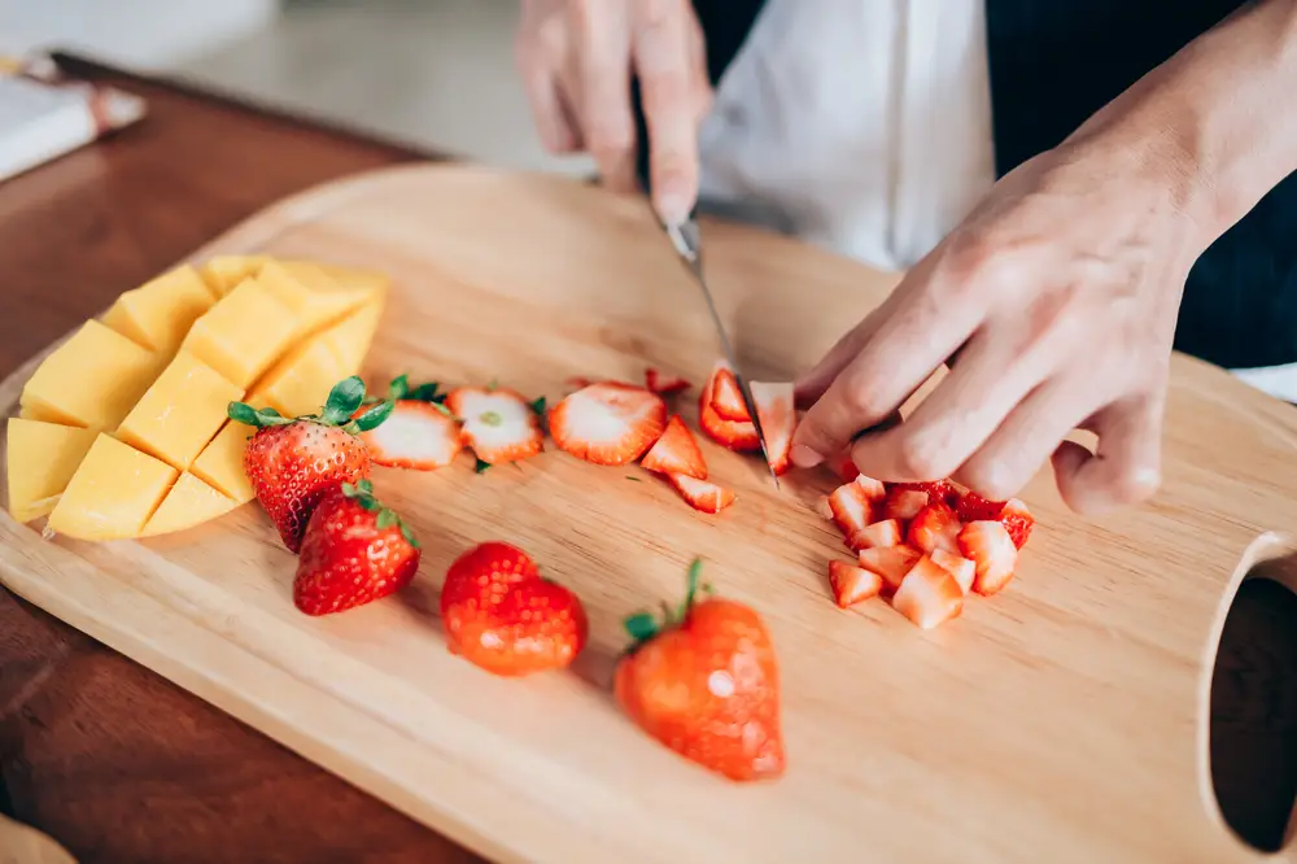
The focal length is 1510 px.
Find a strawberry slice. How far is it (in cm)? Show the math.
Location: (608, 422)
Opposite edges: (550, 427), (666, 417)
Span in the image = √((666 - 550)² + (427 - 417)²) = 116 px
True span ≈ 3.5 cm
Depth = focal length × true span / span in the image = 1510 × 3.5 / 116 = 45.6 cm
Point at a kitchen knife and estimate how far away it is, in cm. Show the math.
Location: (694, 264)
Opposite edges: (681, 222), (777, 487)
Span in the image = √((777 - 681)² + (487 - 222)²) = 282 px
True span ≈ 9.2 cm
Depth = focal length × true span / span in the image = 1510 × 9.2 / 282 = 49.3 cm
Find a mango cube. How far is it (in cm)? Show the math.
Location: (90, 379)
Opposite edges: (23, 408), (154, 354)
Span in the image = √((154 - 23)² + (408 - 354)²) = 142 px
True span ≈ 4.2 cm
Depth = focal length × true span / span in the image = 1510 × 4.2 / 142 = 44.7 cm
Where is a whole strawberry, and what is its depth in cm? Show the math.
Location: (707, 685)
Opposite edges: (645, 612), (767, 779)
Span in the image = √((767 - 645)² + (779 - 612)²) = 207 px
True span ≈ 5.1 cm
Depth = focal length × true span / span in the image = 1510 × 5.1 / 207 = 37.2 cm
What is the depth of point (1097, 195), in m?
0.404
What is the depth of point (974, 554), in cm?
41.8
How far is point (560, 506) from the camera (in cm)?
44.4
